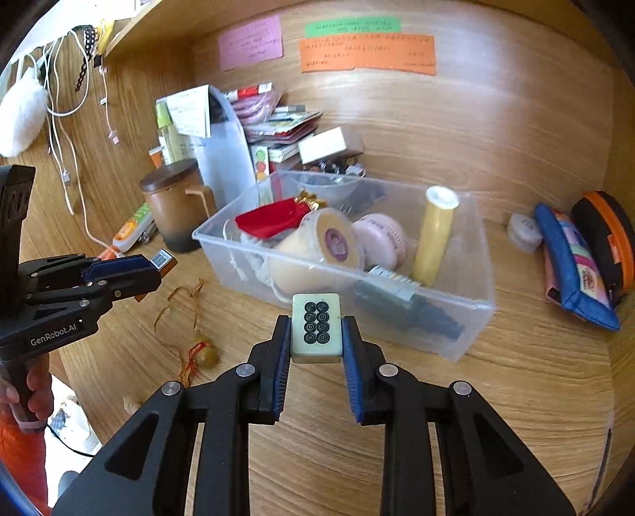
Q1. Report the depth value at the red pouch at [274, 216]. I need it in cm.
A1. I'd estimate 25 cm.

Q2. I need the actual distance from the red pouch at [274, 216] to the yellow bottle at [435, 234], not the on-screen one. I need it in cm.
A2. Best guess: 16 cm.

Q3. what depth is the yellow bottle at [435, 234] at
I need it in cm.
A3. Its depth is about 17 cm.

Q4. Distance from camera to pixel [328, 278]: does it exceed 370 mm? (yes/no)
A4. no

